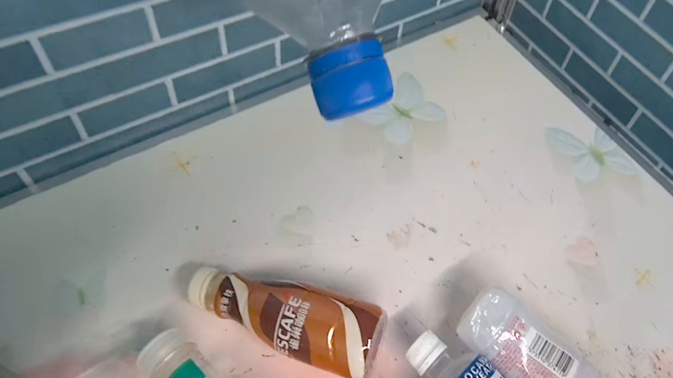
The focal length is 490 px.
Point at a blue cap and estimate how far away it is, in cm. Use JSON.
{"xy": [353, 85], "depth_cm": 17.0}
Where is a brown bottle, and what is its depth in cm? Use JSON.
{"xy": [319, 326], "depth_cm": 37.7}
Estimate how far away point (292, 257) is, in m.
0.468
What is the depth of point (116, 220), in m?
0.462
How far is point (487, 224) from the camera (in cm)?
52.1
